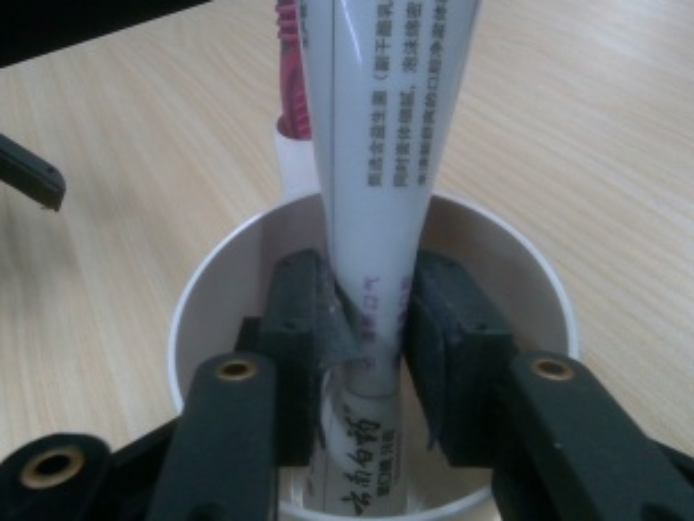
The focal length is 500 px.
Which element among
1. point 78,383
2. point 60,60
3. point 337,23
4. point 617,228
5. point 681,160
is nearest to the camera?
point 337,23

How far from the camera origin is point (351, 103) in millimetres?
69

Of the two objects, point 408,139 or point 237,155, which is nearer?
point 408,139

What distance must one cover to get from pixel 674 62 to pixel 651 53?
0.017 metres

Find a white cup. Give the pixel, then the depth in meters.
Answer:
(212, 280), 0.095 meters

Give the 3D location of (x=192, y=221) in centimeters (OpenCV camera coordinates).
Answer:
(-8.4, -2.1, 26.2)

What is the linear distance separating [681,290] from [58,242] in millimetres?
301

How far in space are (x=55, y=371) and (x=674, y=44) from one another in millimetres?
422

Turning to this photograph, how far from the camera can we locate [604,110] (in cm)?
30.1

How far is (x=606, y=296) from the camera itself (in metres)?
0.211

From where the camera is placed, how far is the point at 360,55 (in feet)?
0.216

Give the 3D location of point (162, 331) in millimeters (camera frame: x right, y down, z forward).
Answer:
(-82, 31, 214)

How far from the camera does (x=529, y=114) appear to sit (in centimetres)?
30.3

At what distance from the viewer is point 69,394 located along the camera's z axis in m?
0.197

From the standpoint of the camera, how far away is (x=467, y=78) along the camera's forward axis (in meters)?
0.337

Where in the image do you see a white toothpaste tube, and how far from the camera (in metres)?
(383,155), 0.071 metres

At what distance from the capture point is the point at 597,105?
0.997ft

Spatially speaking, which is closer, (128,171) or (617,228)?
(617,228)

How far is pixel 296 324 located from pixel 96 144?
1.007 ft
